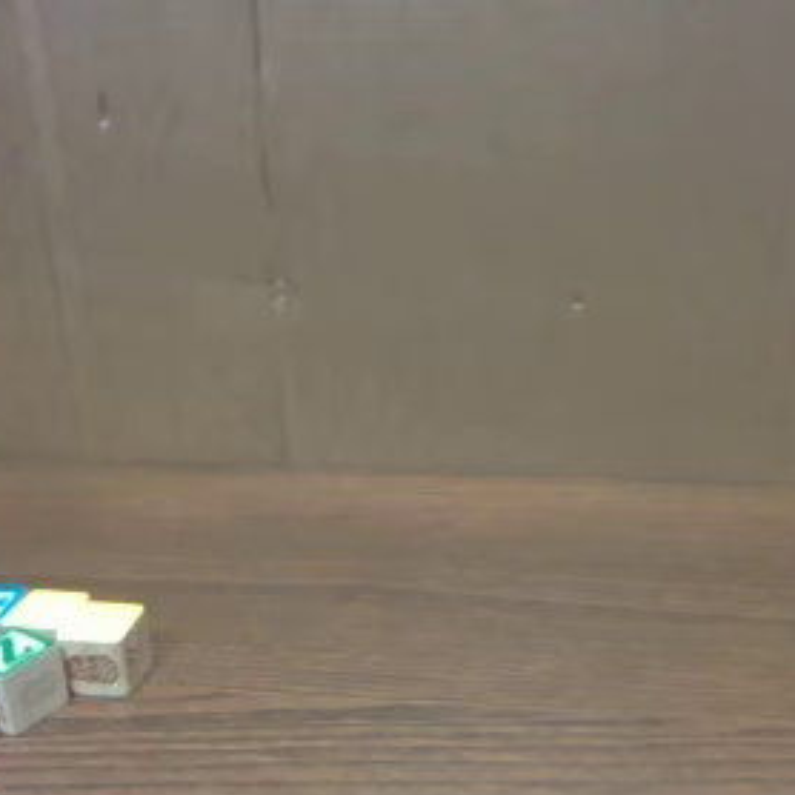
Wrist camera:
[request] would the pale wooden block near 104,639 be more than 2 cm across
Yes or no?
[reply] Yes.
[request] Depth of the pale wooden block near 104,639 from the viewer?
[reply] Maybe 40.4 cm.
